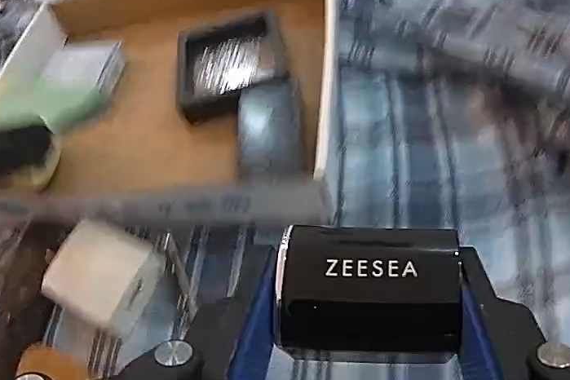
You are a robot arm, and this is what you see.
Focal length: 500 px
need width of the black ZEESEA box at (352, 290)
(Unit: cm) Digits only.
Answer:
3.9
What's the range from the camera to the plaid cloth at (492, 113), in cm? Digits only.
Answer:
27.0
